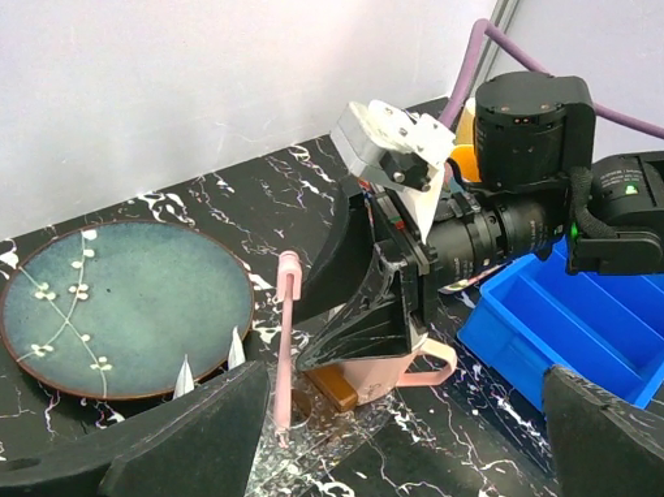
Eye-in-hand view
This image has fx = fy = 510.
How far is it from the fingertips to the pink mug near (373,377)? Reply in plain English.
Measured at the fingertips, my distance to the pink mug near (373,377) is 28.9 cm.
